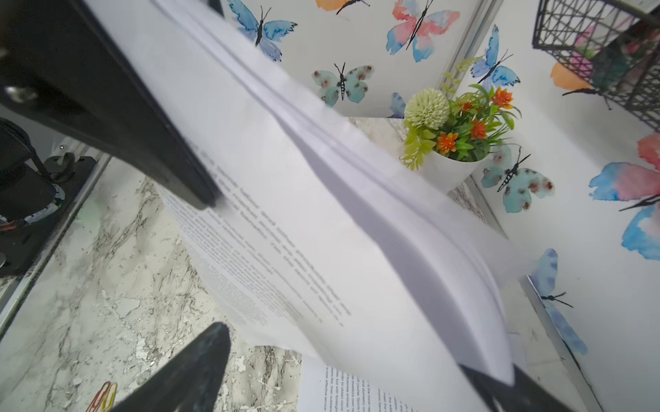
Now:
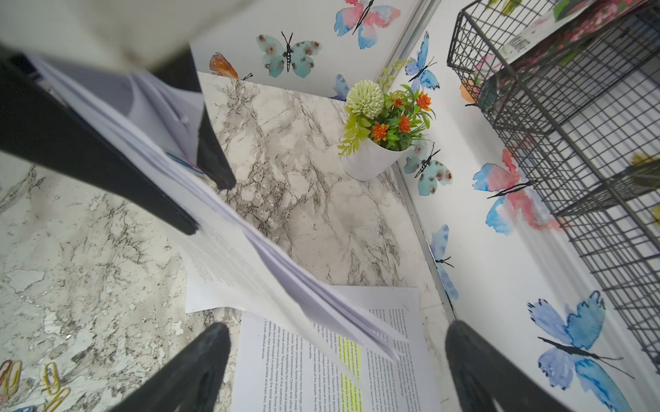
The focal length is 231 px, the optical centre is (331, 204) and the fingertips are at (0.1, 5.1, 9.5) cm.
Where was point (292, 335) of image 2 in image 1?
[357, 385]
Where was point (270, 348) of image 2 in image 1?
[333, 398]
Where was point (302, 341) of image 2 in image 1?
[369, 393]
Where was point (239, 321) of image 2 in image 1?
[299, 362]
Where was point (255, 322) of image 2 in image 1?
[316, 365]
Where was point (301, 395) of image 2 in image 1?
out of view
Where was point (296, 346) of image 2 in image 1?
[363, 400]
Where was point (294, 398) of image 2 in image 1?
out of view
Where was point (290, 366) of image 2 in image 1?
out of view
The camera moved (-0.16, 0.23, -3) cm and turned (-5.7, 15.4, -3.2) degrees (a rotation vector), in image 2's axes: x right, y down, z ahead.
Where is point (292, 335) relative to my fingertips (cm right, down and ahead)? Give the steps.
Same point in image 1: (357, 385)
Lens distortion: small, but non-square pixels can throw off triangulation
Depth by eye ≈ 32.2 cm
Right of the camera ≈ -5.6 cm
Down from the camera ≈ 17.1 cm
From the fingertips = (right, down, depth) - fingertips = (-5.6, 17.1, 32.2) - (0.1, 5.1, 9.5) = (-5.7, 12.0, 22.7) cm
Between the fingers? no
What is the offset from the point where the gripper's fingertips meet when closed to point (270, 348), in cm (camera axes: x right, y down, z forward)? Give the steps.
Same point in image 1: (333, 398)
Lens distortion: small
Corrected for the turn = (333, 398) rotated by (5.7, -15.4, 3.2) degrees = (262, 366)
Shift in y = 366 - 348 = 18 px
Pixels from centre = 366 - 204 = 162 px
Depth = (focal length × move down - pixels from centre × move ahead) / shift = (231 × 0.23 - 162 × (-3)) / 18 = (53.13 - (-486)) / 18 = 539.13 / 18 = 30.0 cm
Right of the camera ≈ -7.9 cm
Down from the camera ≈ 17.5 cm
From the fingertips = (right, down, depth) - fingertips = (-7.9, 17.5, 30.0) - (0.1, 5.1, 9.5) = (-8.0, 12.4, 20.5) cm
Between the fingers? no
